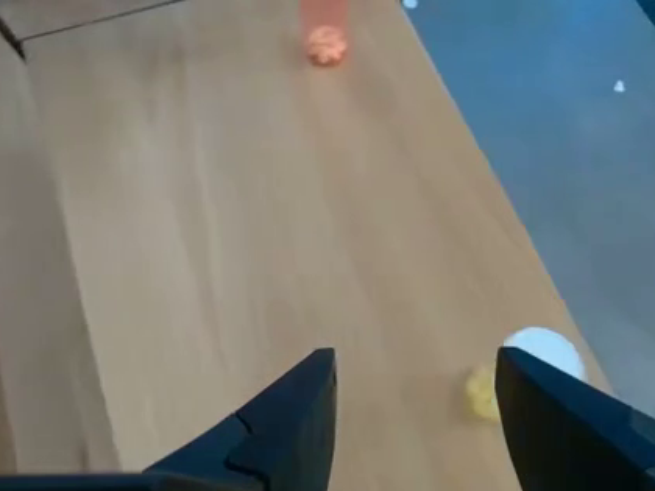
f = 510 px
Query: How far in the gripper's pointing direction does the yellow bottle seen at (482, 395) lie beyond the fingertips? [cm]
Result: 8 cm.
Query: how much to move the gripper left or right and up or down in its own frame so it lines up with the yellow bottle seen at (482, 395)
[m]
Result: Right by 0.03 m, down by 0.06 m.
